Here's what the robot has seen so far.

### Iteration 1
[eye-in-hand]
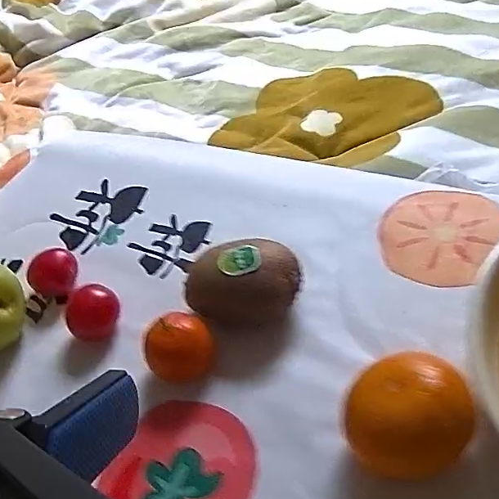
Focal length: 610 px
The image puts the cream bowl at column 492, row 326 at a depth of 286 millimetres.

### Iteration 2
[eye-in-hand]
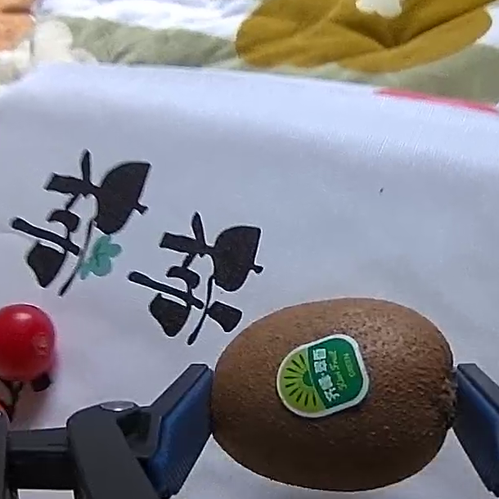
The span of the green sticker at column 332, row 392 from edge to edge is 18 millimetres.
